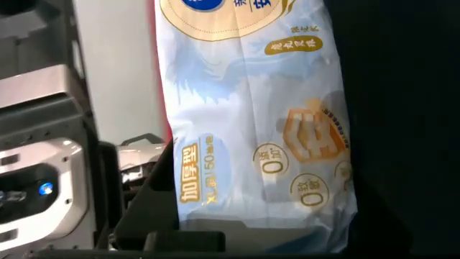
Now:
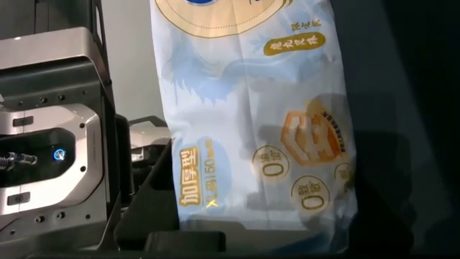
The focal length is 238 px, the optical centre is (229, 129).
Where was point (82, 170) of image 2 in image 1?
[67, 202]
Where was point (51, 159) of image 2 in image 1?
[37, 194]
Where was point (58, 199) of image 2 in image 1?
[46, 233]
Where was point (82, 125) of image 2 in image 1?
[66, 159]
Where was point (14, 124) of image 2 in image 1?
[2, 163]
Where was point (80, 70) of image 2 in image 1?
[61, 106]
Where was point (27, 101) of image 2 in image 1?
[14, 139]
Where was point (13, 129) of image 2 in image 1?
[1, 167]
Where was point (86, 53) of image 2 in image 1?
[65, 89]
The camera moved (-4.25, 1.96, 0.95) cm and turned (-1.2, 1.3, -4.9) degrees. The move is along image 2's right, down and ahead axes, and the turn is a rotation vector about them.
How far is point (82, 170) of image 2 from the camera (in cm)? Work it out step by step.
Same point in image 1: (67, 202)
Lens distortion: small
With the camera's turn undone = (67, 202) rotated by (1.2, -1.3, 4.9) degrees = (54, 183)
Disparity in x = 54 - 82 = -28 px
Pixels from centre = 54 - 229 = -175 px
Depth = (focal length * move right - pixels from centre * move ahead) / disparity = (238 * (-4.25) - (-175) * 0.95) / (-28) = (-1011.5 - (-166.25)) / (-28) = -845.25 / (-28) = 30.2 cm
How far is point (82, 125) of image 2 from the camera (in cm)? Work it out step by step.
Same point in image 1: (66, 159)
Lens distortion: small
With the camera's turn undone = (66, 159) rotated by (1.2, -1.3, 4.9) degrees = (56, 140)
Disparity in x = 56 - 82 = -26 px
Pixels from centre = 56 - 229 = -173 px
Depth = (focal length * move right - pixels from centre * move ahead) / disparity = (238 * (-4.25) - (-173) * 0.95) / (-26) = (-1011.5 - (-164.35)) / (-26) = -847.15 / (-26) = 32.6 cm
